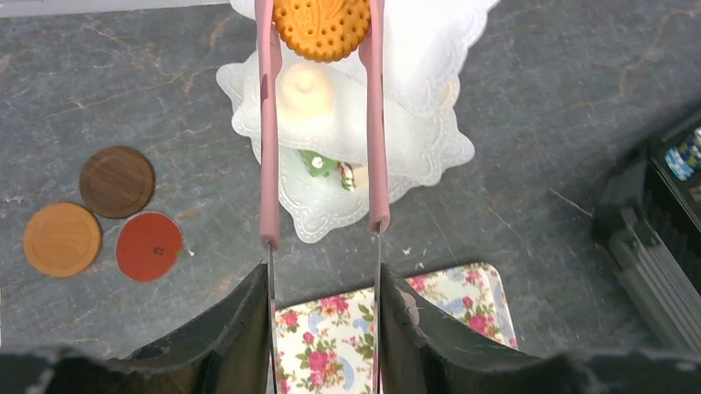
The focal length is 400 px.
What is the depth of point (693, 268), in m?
0.455
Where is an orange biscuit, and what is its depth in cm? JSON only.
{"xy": [322, 27], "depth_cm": 17.3}
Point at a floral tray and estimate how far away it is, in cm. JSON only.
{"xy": [325, 327], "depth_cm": 48.7}
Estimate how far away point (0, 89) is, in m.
0.497
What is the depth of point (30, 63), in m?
0.503
